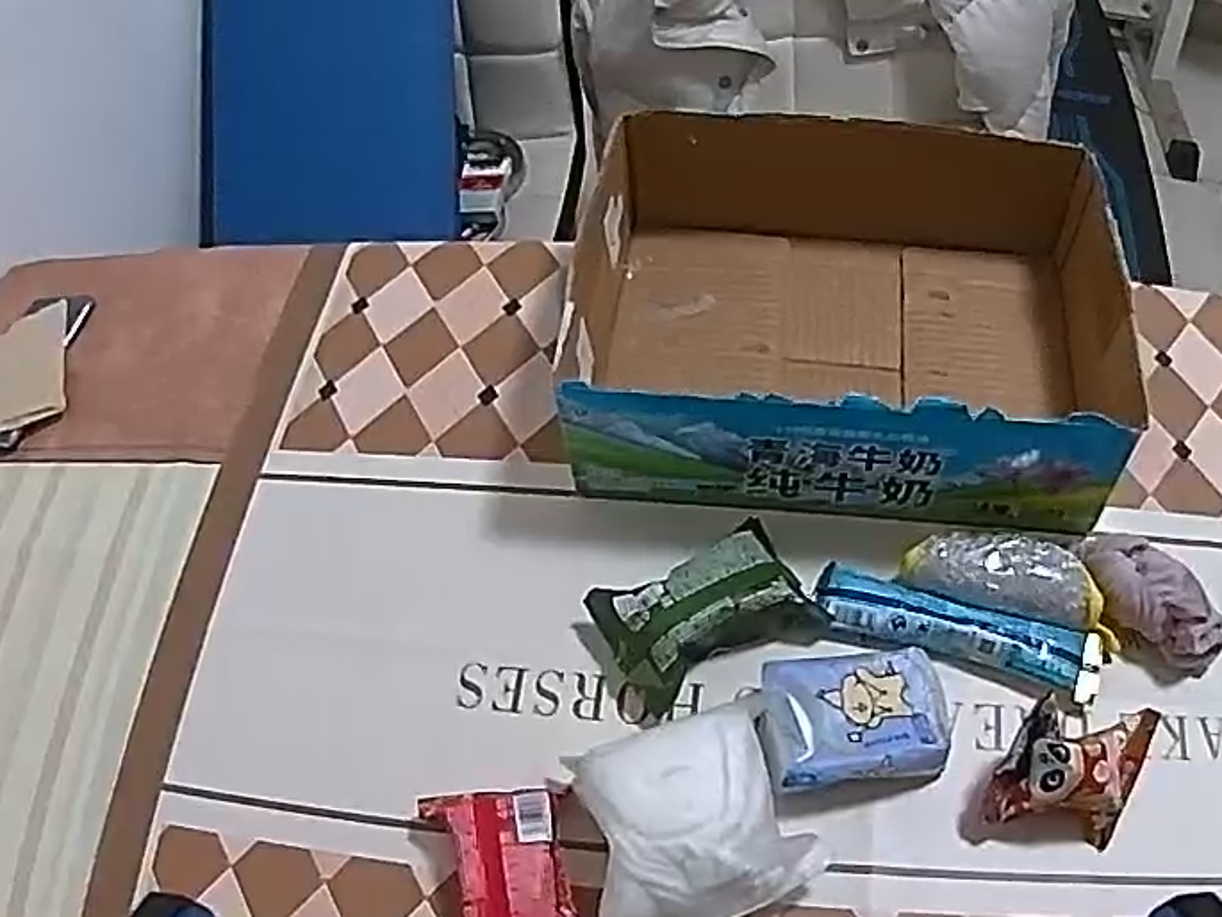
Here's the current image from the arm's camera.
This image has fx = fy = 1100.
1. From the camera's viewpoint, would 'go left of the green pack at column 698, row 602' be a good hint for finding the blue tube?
No
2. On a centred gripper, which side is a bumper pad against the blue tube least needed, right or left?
Left
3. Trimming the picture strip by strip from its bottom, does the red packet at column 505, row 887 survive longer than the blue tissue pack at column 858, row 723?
No
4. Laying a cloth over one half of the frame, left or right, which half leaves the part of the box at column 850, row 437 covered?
Right
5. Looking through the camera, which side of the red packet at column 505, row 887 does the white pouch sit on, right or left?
Right
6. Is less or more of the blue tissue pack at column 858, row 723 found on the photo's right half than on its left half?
More
